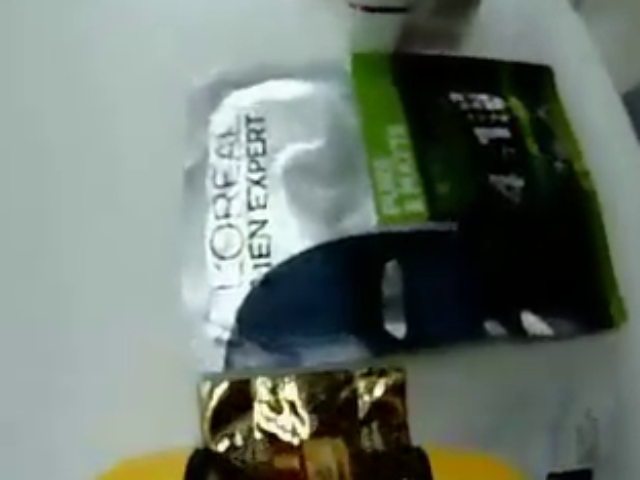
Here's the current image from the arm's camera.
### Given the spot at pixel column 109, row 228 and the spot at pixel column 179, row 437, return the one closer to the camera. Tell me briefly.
The spot at pixel column 179, row 437.

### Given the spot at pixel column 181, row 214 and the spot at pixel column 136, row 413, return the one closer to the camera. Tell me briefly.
The spot at pixel column 136, row 413.

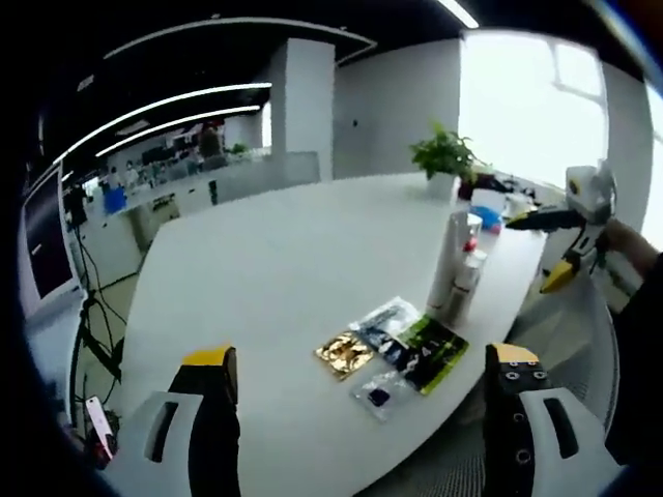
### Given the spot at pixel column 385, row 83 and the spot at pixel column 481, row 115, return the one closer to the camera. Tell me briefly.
The spot at pixel column 481, row 115.

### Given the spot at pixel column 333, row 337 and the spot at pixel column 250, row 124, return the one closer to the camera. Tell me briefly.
The spot at pixel column 333, row 337.

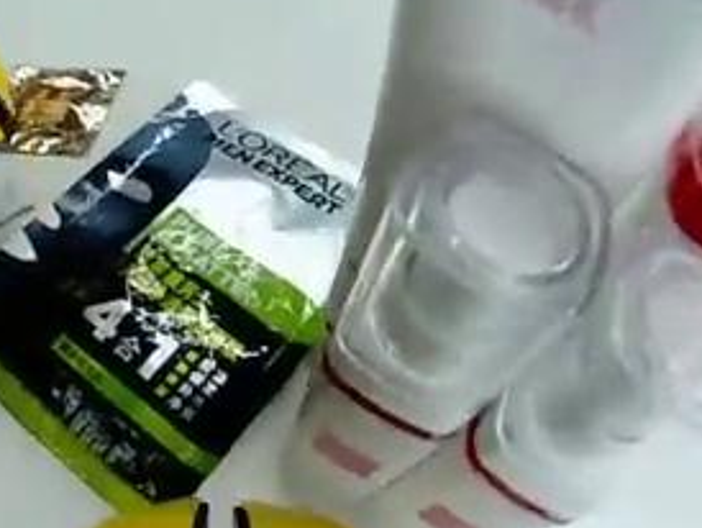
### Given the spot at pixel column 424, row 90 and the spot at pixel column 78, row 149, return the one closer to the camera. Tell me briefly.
The spot at pixel column 424, row 90.

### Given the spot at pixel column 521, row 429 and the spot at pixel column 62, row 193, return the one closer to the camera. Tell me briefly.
The spot at pixel column 521, row 429.

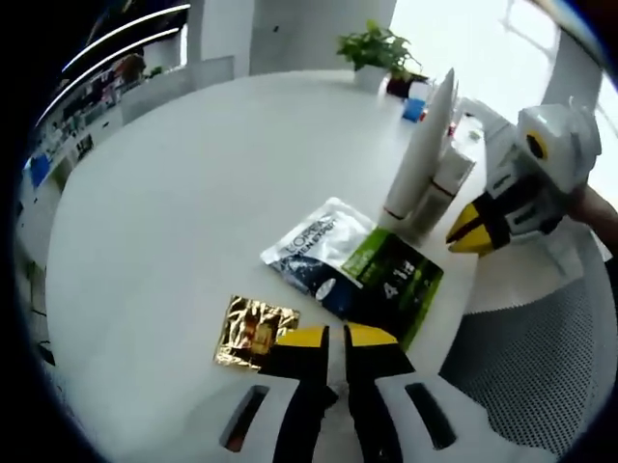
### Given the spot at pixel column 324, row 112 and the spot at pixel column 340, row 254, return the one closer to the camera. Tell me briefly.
The spot at pixel column 340, row 254.

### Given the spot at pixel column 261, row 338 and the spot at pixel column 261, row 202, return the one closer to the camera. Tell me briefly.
The spot at pixel column 261, row 338.

